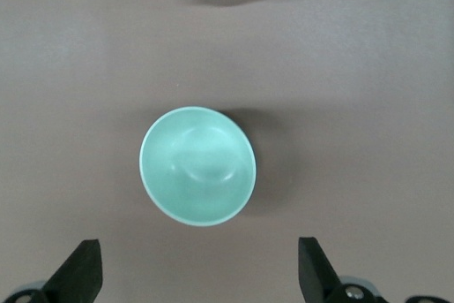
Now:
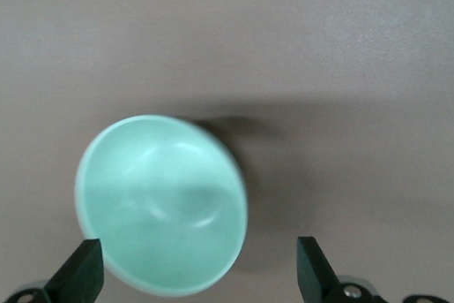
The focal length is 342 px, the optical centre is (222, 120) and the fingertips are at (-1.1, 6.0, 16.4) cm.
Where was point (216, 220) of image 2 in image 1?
[232, 180]
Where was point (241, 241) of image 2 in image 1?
[249, 194]
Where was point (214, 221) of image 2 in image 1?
[230, 180]
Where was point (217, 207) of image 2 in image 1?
[233, 171]
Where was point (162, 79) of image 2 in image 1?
[193, 83]
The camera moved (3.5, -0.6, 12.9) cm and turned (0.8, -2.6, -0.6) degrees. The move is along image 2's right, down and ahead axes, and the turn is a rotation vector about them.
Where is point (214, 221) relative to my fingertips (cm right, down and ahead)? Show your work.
In image 1: (230, 180)
Lens distortion: small
With the camera's turn undone = (230, 180) rotated by (-0.8, 2.6, 0.6) degrees = (245, 185)
Disparity in y = 185 − 221 = -36 px
Pixels from centre = 185 − 120 = 65 px
Depth = (focal length × move down − pixels from centre × move ahead) ÷ disparity = (342 × (-0.6) − 65 × 12.9) ÷ (-36) = (-205.2 − 838.5) ÷ (-36) = -1043.7 ÷ (-36) = 29.0 cm
Right of the camera = (x − centre x) × depth ÷ focal length = (214 − 222) × 29.0 ÷ 342 = -0.7 cm
Down from the camera = (y − centre y) × depth ÷ focal length = (221 − 120) × 29.0 ÷ 342 = 8.6 cm
Offset = (right, down, depth) − fingertips = (-0.7, 8.6, 29.0) − (-1.1, 6.0, 16.4) = (0.4, 2.6, 12.6) cm
Between the fingers? no
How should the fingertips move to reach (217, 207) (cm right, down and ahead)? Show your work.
In image 1: (233, 171)
Lens distortion: small
With the camera's turn undone = (233, 171) rotated by (-0.8, 2.6, 0.6) degrees = (248, 176)
Disparity in x = 248 − 217 = 31 px
Pixels from centre = 248 − 222 = 26 px
Depth = (focal length × move right − pixels from centre × move ahead) ÷ disparity = (342 × 3.5 − 26 × 12.9) ÷ 31 = (1197 − 335.4) ÷ 31 = 861.6 ÷ 31 = 27.8 cm
Right of the camera = (x − centre x) × depth ÷ focal length = (217 − 222) × 27.8 ÷ 342 = -0.4 cm
Down from the camera = (y − centre y) × depth ÷ focal length = (207 − 120) × 27.8 ÷ 342 = 7.1 cm
Offset = (right, down, depth) − fingertips = (-0.4, 7.1, 27.8) − (-1.1, 6.0, 16.4) = (0.7, 1.1, 11.4) cm
Between the fingers? no
